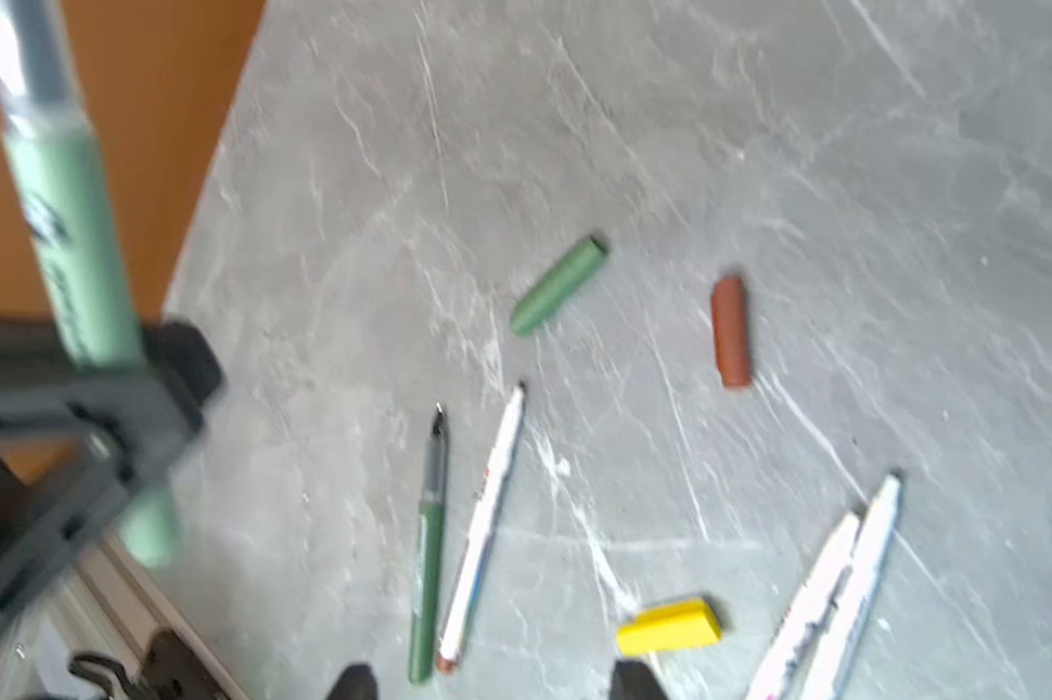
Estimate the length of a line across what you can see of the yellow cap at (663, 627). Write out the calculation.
Physical span: about 4.1 cm
Endpoints: (617, 634), (717, 619)
Span in the image = sqrt((717 - 617)^2 + (634 - 619)^2) = 101 px
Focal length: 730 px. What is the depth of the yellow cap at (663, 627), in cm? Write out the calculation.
Distance from the camera = focal length * physical span / span in the image = 730 * 4.1 / 101 = 29.6 cm
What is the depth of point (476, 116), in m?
0.419
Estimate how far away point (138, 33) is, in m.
0.590
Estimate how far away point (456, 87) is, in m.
0.436
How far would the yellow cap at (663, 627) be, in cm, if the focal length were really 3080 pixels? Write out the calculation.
Distance from the camera = focal length * physical span / span in the image = 3080 * 4.1 / 101 = 125.0 cm
